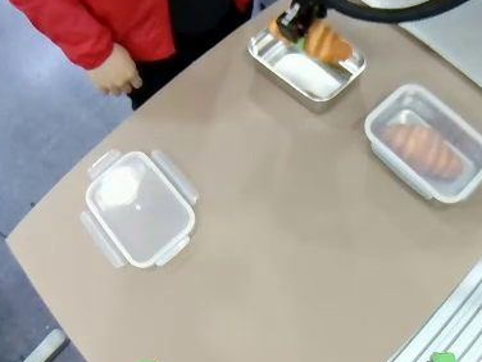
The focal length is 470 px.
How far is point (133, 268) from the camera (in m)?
0.704
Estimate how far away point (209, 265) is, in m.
0.701
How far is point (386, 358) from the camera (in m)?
0.655
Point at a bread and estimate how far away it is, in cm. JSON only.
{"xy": [418, 144], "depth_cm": 72.6}
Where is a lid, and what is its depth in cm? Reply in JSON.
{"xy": [145, 215], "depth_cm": 72.3}
